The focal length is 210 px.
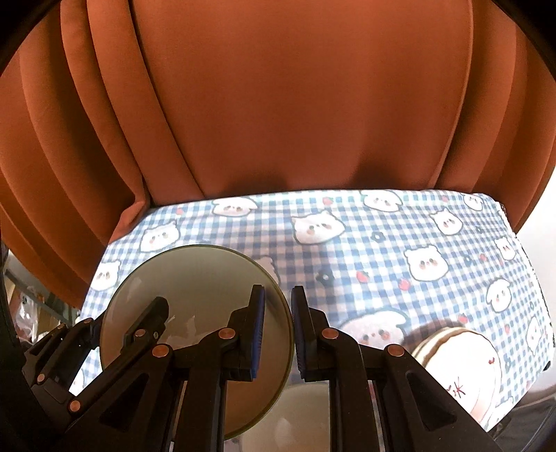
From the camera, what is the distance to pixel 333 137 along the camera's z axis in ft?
1.24

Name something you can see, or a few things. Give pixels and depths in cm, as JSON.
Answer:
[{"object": "rust-orange curtain", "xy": [295, 104], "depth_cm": 32.3}, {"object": "tablecloth", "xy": [382, 250], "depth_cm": 36.4}]

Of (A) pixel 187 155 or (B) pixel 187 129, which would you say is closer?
(B) pixel 187 129

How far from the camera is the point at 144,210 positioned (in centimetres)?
45.5

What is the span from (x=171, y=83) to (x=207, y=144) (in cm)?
14.5

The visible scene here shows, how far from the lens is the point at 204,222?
17.18 inches

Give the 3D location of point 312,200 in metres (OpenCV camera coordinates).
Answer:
(0.079, -0.083, 0.462)

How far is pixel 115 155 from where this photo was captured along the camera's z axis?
1.022 feet

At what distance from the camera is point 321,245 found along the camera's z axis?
0.38m

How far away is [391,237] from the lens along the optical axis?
38.4cm

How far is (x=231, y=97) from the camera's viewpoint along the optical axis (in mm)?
305

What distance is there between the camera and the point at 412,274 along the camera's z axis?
12.80 inches

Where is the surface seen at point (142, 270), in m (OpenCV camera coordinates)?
(-0.091, 0.022, 0.125)

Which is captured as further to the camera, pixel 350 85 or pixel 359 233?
pixel 359 233

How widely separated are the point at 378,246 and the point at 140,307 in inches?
15.06

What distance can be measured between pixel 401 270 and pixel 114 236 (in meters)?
0.64

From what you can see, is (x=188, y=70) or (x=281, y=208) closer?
(x=188, y=70)

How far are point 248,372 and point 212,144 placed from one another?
1.332ft
